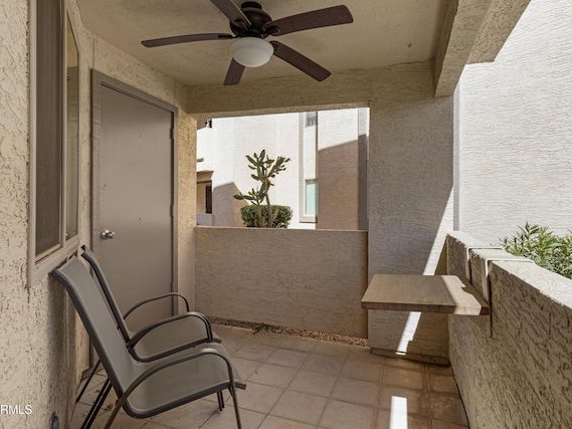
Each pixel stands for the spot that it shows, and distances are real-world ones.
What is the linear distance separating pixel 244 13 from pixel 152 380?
223cm

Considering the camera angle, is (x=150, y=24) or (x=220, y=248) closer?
(x=150, y=24)

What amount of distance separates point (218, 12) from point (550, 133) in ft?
10.7

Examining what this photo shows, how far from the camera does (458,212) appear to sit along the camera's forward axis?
124 inches

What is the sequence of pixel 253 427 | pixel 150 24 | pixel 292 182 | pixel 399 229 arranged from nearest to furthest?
1. pixel 253 427
2. pixel 150 24
3. pixel 399 229
4. pixel 292 182

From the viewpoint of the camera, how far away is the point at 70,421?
2078 millimetres

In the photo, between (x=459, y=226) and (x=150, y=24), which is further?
(x=459, y=226)

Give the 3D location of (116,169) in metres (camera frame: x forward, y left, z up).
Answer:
(2.94, 1.47, 0.39)

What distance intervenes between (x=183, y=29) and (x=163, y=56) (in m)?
0.60

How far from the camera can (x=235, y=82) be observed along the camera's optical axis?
284cm

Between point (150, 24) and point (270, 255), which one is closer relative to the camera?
point (150, 24)

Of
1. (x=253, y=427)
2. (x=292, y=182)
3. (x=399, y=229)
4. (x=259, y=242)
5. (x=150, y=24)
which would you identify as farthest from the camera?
(x=292, y=182)

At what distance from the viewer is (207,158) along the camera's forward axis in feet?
34.7

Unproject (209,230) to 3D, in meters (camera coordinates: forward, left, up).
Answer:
(4.05, 0.91, -0.19)

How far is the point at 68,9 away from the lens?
1910 millimetres

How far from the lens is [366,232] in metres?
3.44

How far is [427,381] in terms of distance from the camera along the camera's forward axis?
277cm

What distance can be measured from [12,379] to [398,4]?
276 cm

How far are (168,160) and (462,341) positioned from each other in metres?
3.13

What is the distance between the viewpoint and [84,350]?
2603mm

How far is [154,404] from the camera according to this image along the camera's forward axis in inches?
62.4

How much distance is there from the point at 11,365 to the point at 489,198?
399cm

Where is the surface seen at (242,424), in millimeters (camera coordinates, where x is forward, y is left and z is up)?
(2161, 276, -1335)
